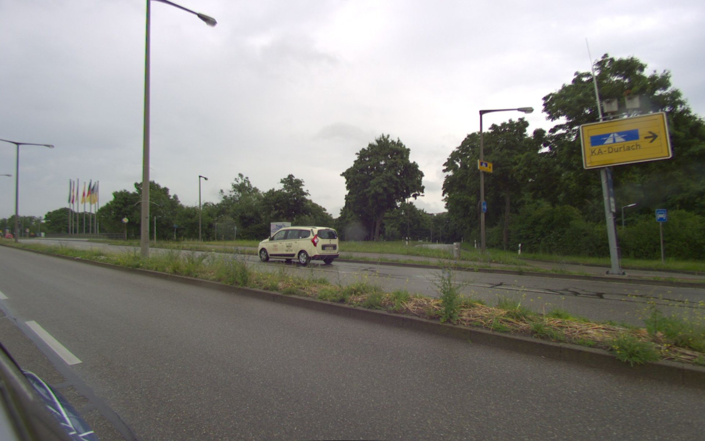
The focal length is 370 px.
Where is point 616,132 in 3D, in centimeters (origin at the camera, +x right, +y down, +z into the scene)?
(843, -264, 1145)

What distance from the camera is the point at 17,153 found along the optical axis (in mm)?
36283

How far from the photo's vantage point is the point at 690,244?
20812 mm

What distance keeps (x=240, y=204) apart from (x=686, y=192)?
5606cm

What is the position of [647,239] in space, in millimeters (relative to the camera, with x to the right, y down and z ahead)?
(18356, 1190, 22418)

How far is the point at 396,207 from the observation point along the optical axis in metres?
54.3

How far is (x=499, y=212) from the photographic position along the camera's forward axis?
41.9m

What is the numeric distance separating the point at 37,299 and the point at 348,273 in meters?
8.74

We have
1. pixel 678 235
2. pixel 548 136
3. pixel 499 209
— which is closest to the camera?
pixel 678 235

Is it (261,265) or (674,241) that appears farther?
(674,241)

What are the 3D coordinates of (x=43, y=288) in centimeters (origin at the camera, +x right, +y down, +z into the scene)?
(-815, 180, 984)

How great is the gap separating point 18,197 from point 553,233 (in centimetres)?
4944

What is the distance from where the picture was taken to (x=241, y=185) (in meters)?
73.4

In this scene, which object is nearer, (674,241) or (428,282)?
(428,282)

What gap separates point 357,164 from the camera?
49.8 metres

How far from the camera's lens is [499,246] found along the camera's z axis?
36.5 m

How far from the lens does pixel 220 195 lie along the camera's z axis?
232ft

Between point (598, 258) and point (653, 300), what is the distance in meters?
21.3

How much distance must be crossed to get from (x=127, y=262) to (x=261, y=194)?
48664 mm

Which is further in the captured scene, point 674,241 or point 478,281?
point 674,241

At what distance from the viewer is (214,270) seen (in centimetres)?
1117

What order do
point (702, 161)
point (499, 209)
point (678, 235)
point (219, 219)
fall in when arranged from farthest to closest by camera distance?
point (219, 219) → point (499, 209) → point (678, 235) → point (702, 161)

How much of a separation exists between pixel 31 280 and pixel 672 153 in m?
19.8
